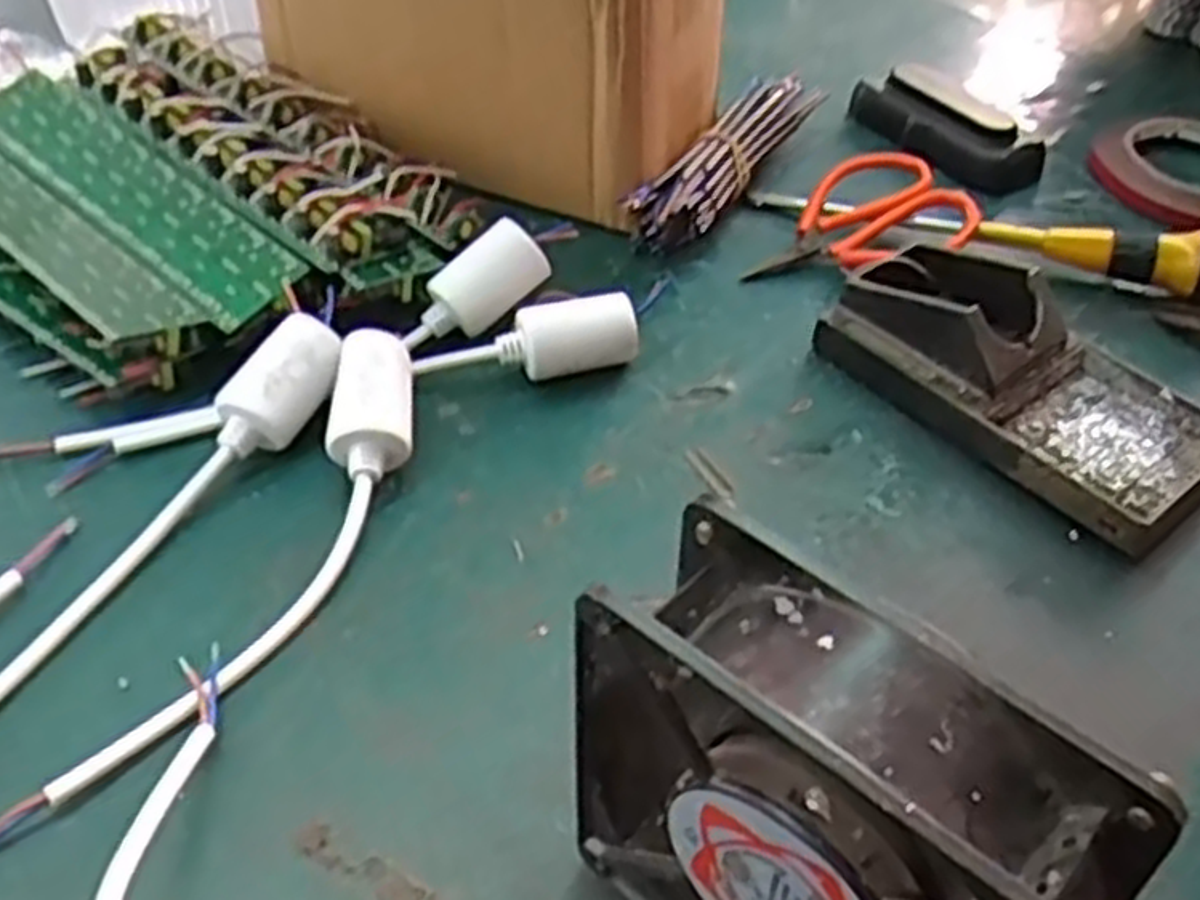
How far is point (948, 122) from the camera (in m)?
0.604
